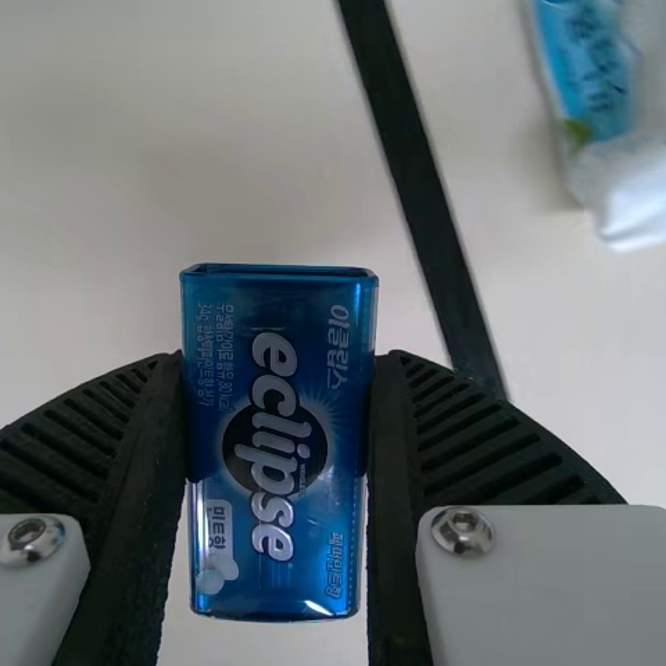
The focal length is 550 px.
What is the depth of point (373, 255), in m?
0.213
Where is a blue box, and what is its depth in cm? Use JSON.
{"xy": [276, 487], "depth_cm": 10.9}
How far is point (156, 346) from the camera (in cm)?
22.4
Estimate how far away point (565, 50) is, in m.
0.186
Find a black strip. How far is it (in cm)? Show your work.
Pixel: (423, 196)
Opposite edges: (402, 204), (444, 191)
Size in the image = √((444 - 402)² + (204 - 191)²) = 44 px
True size ≈ 1.7 cm
Distance = focal length × true size / size in the image = 550 × 1.7 / 44 = 21.2 cm
